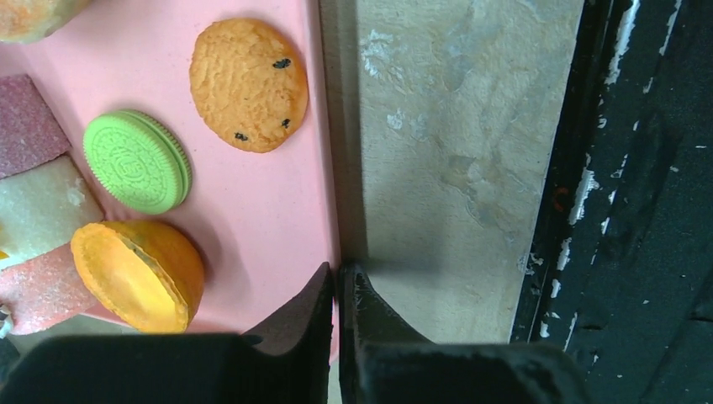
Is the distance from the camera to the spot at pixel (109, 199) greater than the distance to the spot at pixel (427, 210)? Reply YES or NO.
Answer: YES
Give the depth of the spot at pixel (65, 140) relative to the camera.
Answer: I'd say 156 mm.
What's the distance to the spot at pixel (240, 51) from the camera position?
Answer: Estimated at 103 mm.
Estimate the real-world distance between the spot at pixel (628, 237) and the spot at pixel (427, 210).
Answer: The distance is about 61 mm.
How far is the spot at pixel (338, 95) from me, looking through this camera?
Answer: About 115 mm from the camera.
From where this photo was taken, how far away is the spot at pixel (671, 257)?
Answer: It's about 107 mm away.
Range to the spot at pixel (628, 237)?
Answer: That's 108 mm.
